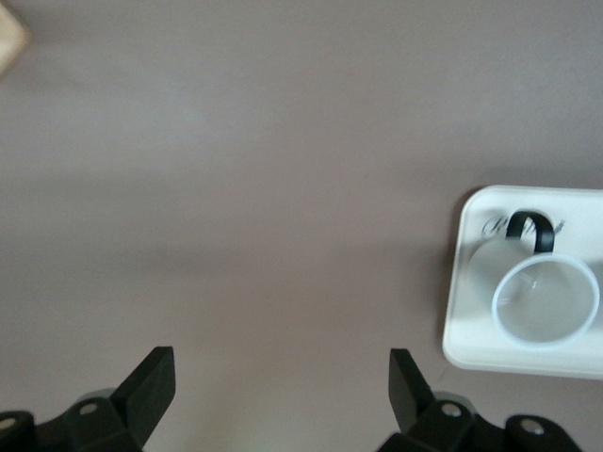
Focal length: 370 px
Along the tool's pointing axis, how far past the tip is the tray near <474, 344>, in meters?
about 0.266 m

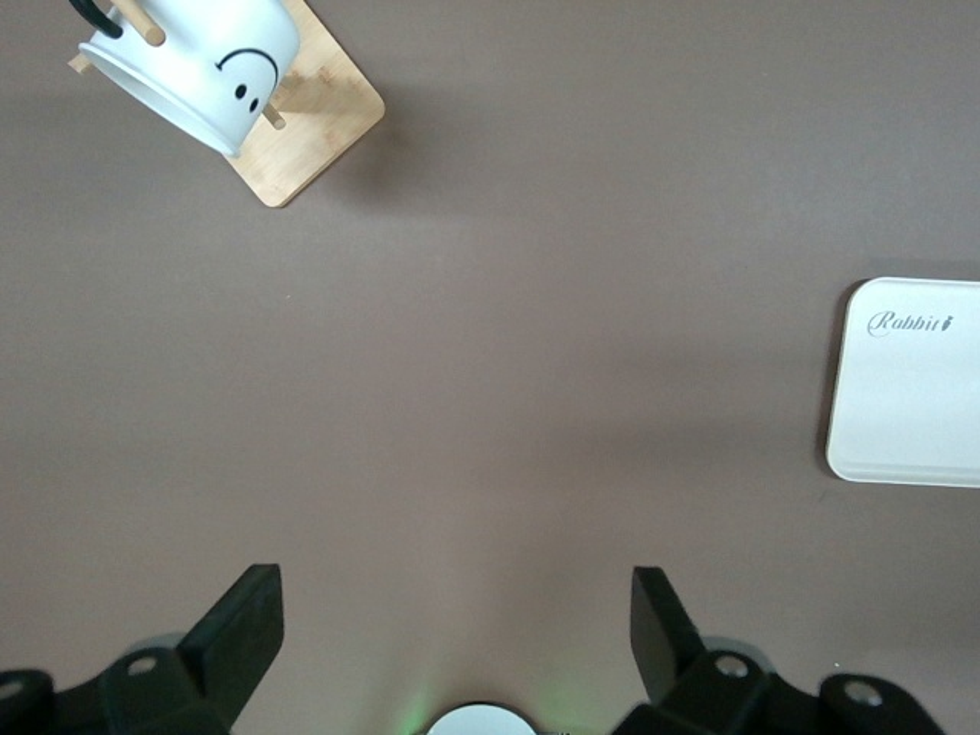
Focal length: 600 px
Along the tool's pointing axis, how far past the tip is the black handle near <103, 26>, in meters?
about 0.162 m

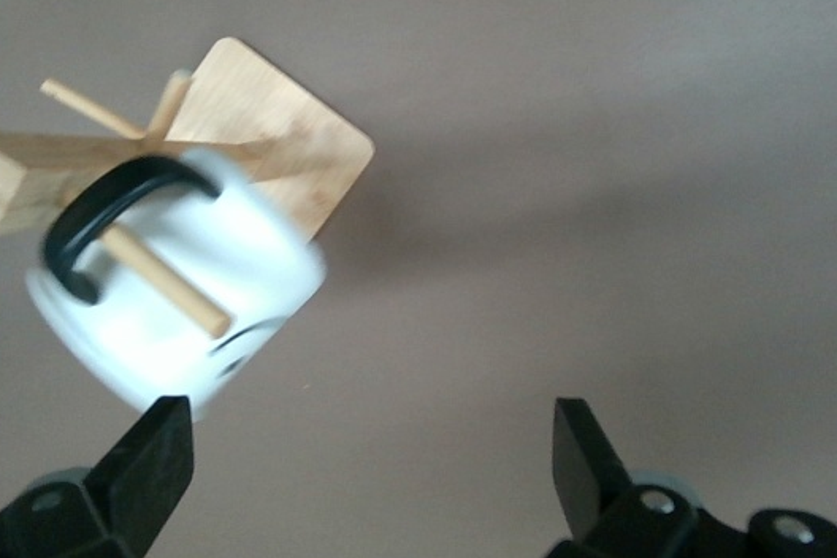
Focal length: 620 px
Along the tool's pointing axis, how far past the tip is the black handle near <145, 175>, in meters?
about 0.053 m

